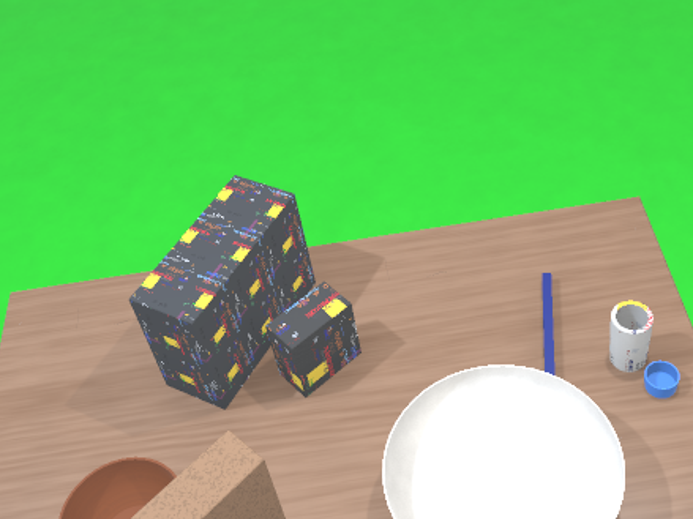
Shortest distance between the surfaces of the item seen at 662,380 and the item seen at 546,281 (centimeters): 9.1cm
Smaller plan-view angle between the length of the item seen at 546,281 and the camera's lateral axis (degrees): 84°
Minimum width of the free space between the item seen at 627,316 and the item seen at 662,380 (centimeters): 0.9cm
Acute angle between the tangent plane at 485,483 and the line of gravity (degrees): 90°
